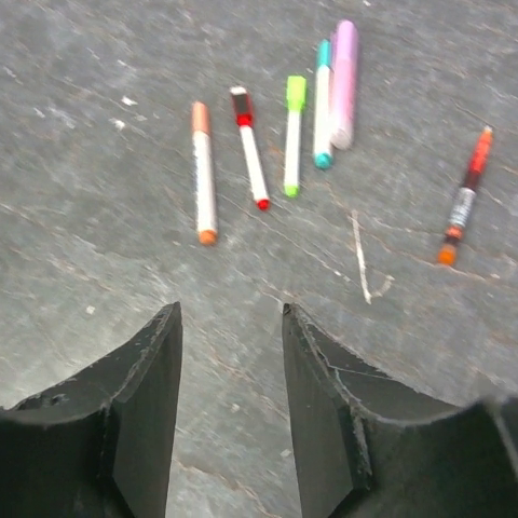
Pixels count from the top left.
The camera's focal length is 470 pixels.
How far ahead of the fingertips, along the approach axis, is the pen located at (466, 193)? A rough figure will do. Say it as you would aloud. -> sixteen centimetres
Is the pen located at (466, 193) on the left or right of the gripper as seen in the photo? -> right
